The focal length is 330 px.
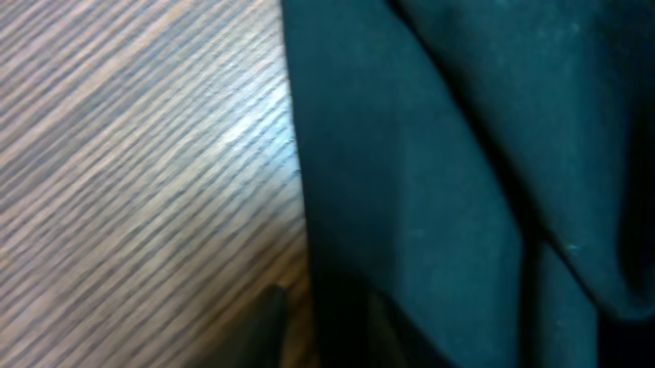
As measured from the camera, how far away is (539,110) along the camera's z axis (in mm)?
99

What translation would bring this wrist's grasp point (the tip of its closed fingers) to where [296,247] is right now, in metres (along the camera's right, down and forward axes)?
(-0.009, -0.015, 0.005)

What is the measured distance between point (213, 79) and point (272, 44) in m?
0.02

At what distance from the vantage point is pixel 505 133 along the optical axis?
0.10m

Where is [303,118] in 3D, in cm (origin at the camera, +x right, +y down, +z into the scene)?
(-0.8, -2.1, 10.3)

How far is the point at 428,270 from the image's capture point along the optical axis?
9.8cm

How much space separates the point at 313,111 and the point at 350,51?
0.87 inches

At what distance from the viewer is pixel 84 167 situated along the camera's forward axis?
100 millimetres

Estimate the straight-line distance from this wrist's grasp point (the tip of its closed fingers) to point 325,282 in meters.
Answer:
0.006

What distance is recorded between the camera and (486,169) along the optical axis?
0.10 m

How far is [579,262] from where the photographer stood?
9.6cm

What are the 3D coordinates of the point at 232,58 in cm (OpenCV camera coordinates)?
(-3.1, -4.0, 10.5)

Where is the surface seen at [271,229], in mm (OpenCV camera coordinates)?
(-17, 14, 101)

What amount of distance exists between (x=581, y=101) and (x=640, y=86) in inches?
0.80

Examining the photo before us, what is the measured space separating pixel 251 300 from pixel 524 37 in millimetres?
116

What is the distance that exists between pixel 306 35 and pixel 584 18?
89 mm

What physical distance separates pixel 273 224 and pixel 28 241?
0.07 metres

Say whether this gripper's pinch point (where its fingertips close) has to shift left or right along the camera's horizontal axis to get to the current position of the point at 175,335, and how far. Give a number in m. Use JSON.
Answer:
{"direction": "left", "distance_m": 0.044}

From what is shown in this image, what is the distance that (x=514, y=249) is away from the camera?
100mm

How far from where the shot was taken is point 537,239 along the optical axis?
99 millimetres

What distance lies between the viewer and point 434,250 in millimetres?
98
